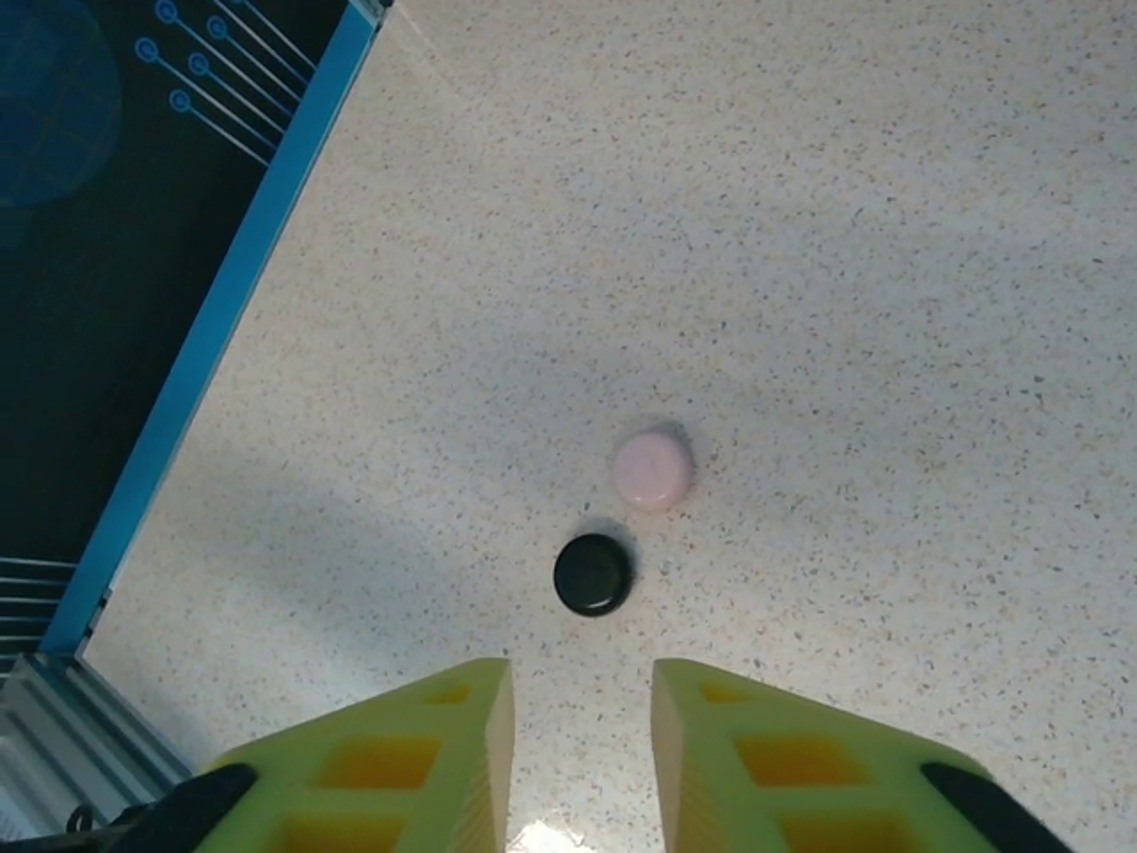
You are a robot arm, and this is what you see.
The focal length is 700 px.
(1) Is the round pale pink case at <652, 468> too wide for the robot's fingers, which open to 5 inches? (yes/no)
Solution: no
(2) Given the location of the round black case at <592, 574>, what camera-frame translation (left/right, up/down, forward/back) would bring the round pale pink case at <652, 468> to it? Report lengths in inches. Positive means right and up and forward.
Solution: -1.4, -2.5, -0.1
